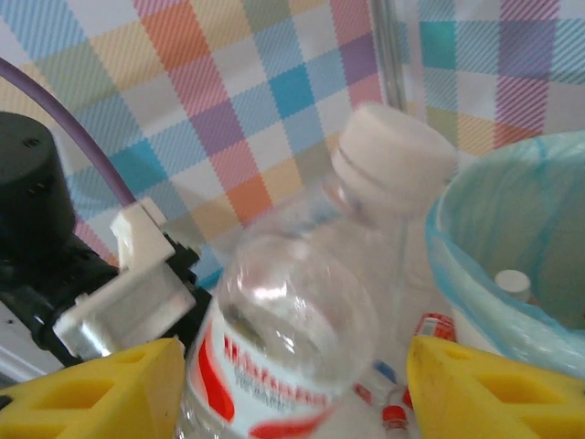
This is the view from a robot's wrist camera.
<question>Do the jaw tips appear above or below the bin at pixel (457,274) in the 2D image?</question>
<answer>Below.</answer>
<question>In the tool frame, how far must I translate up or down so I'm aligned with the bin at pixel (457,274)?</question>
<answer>87 millimetres down.</answer>
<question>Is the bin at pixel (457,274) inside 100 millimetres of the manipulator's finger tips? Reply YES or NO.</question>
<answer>NO.</answer>
